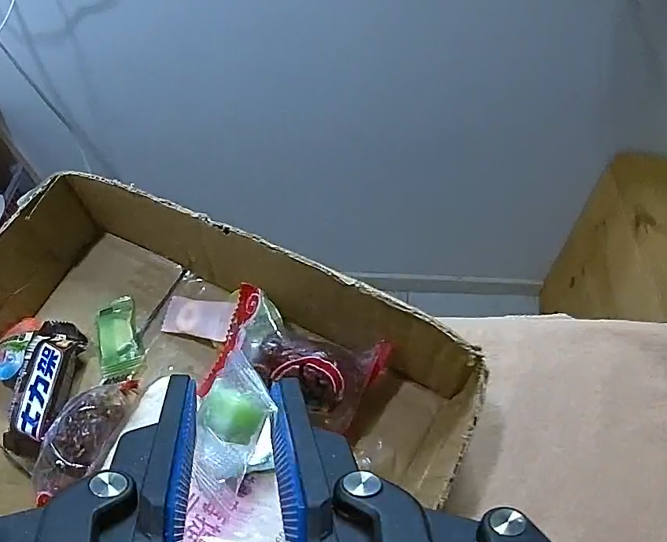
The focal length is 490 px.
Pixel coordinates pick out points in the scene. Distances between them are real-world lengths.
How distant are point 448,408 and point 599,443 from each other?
0.093m

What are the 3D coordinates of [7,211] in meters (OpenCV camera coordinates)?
(-0.541, -0.103, 0.676)

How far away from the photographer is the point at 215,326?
9.51 inches

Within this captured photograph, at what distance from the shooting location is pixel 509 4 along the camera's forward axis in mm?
466

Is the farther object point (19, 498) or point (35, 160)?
point (35, 160)

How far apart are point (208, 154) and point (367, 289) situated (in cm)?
58.1

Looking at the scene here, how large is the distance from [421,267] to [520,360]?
2.363 feet

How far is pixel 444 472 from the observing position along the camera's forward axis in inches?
6.77

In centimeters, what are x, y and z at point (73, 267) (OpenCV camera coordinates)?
(-16.7, -0.3, 28.2)

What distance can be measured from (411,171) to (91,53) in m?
0.491

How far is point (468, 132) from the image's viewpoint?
2.121ft

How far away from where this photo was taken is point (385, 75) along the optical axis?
1.885 feet

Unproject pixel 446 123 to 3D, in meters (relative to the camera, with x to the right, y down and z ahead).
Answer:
(0.161, -0.199, 0.636)

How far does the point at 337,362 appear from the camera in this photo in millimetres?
202

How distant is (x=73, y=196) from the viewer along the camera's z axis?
26.2 centimetres

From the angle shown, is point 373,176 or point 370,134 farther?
point 373,176

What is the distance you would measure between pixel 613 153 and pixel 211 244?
2.190 ft

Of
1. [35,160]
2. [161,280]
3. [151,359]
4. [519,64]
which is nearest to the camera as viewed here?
[151,359]

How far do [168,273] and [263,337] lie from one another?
102 millimetres

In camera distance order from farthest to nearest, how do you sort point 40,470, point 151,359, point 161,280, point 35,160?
point 35,160, point 161,280, point 151,359, point 40,470

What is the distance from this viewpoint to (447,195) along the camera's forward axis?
76.7cm

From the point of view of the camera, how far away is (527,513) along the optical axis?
0.208 meters
